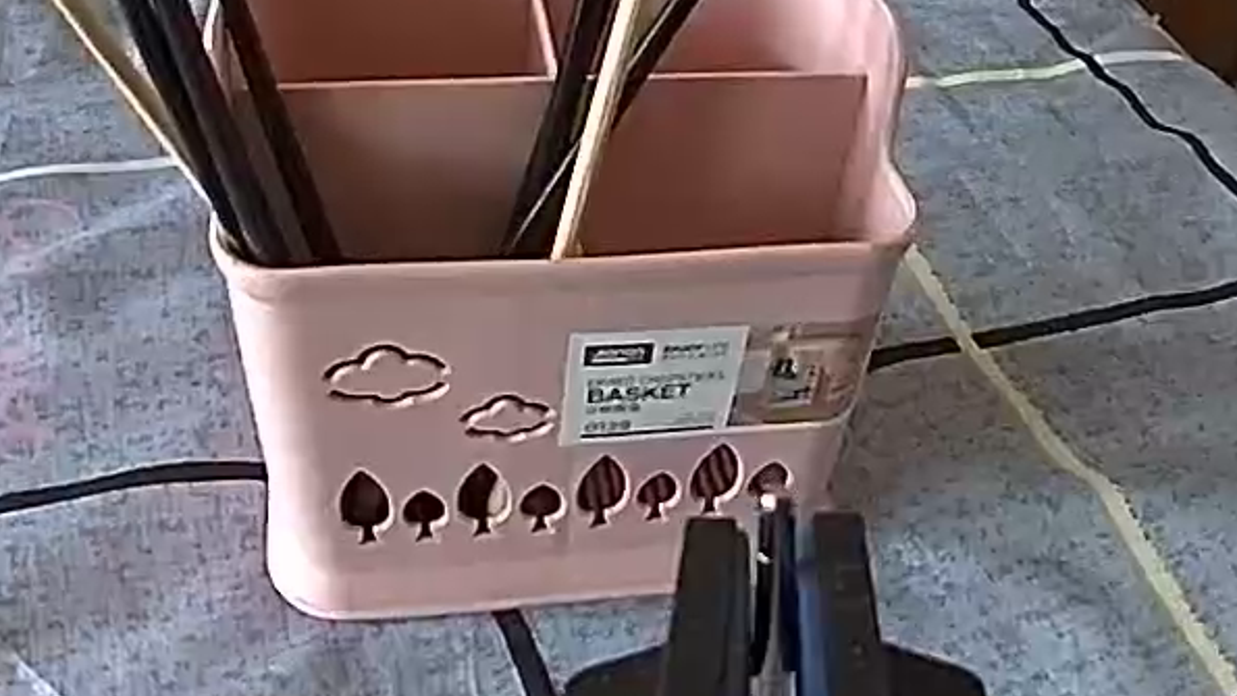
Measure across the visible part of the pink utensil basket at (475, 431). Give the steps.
Physical size: about 13.8 cm
Edge pixels: (219, 264), (897, 264)
Size in the image = 897 - 219 = 678 px
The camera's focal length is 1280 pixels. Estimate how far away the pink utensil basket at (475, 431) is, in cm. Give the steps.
Depth = focal length * physical size / size in the image = 1280 * 13.8 / 678 = 26.1 cm
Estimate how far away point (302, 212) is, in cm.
26.5
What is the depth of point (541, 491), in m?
0.292
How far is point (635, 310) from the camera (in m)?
0.259
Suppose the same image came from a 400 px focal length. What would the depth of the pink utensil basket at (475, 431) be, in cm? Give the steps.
Depth = focal length * physical size / size in the image = 400 * 13.8 / 678 = 8.1 cm
